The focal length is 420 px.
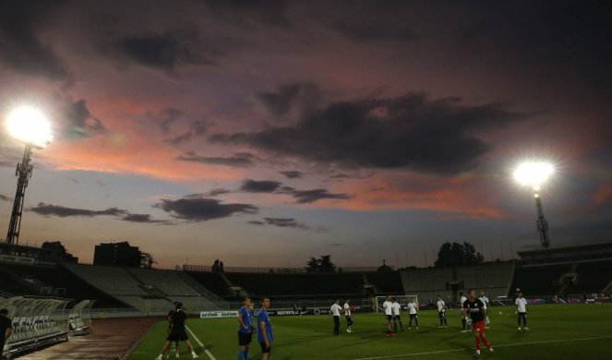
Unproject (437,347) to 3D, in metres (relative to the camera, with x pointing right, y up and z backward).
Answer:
(5.84, -7.47, -18.66)

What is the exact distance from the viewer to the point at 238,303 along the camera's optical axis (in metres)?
75.8

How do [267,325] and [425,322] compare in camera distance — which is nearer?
[267,325]

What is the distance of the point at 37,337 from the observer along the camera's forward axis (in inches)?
875

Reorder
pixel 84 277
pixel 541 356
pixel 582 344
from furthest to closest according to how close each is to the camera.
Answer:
pixel 84 277 > pixel 582 344 > pixel 541 356

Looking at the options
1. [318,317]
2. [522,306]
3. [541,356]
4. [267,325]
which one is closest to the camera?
[267,325]

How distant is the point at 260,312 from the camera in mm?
12266

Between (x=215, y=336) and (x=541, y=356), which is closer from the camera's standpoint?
(x=541, y=356)

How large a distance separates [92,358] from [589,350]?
2038 cm

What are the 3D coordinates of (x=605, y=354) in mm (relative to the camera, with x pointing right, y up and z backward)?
(10695, -6222, -14961)

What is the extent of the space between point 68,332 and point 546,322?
33532 mm

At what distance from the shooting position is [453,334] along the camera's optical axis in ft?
79.6

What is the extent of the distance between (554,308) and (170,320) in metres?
48.0

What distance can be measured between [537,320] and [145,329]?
3279 centimetres

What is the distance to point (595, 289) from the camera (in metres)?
75.1

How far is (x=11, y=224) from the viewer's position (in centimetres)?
6275

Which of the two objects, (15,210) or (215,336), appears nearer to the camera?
(215,336)

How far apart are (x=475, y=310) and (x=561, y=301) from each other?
61045 mm

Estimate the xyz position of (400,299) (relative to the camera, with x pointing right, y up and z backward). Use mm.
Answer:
(17188, -21822, -76375)

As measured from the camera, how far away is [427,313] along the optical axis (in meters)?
52.5

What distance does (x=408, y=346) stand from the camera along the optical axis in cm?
1930

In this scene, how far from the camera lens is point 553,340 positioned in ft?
63.7

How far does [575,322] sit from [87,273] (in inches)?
2871
